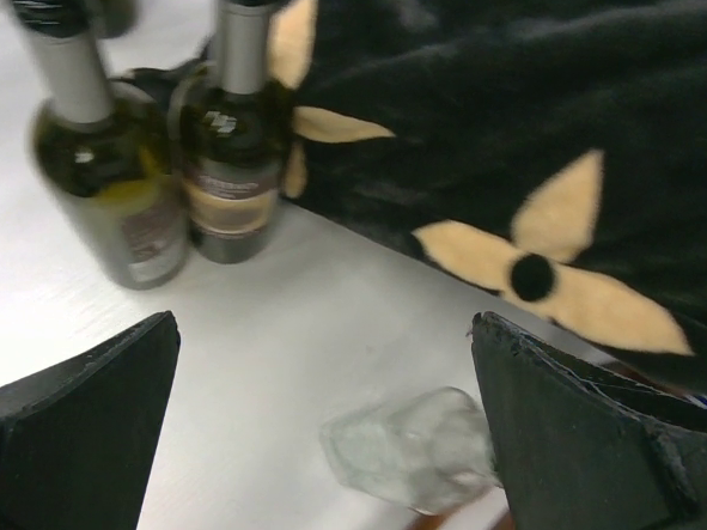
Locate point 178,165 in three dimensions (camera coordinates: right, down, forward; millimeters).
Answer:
(-107, -61, 311)

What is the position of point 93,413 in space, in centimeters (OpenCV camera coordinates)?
(-4.8, 2.8, 9.4)

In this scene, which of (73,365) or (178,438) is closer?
(73,365)

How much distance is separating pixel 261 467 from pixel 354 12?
0.340 meters

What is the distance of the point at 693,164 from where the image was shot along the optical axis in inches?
8.77

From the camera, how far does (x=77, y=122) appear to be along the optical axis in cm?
23.5

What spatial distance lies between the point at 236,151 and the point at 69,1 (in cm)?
12.1

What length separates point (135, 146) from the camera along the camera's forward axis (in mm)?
264

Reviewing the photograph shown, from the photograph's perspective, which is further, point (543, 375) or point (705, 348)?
point (705, 348)

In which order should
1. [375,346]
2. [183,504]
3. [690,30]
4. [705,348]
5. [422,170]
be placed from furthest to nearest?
[375,346]
[183,504]
[422,170]
[705,348]
[690,30]

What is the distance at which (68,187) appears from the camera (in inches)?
10.35

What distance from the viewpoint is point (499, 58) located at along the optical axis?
265 mm

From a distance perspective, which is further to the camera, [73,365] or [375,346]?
[375,346]

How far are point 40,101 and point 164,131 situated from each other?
0.265 metres

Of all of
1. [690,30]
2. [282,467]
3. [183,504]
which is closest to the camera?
[690,30]

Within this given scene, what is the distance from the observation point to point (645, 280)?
259 mm

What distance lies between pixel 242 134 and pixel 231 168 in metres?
0.023

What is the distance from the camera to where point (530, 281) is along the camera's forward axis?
313 millimetres

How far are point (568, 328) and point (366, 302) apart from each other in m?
0.212

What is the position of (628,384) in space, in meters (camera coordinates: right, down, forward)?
(0.049, 0.021, 0.094)

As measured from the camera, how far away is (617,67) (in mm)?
234

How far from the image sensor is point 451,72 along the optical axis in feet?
0.918

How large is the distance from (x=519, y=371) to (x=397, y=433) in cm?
16.5
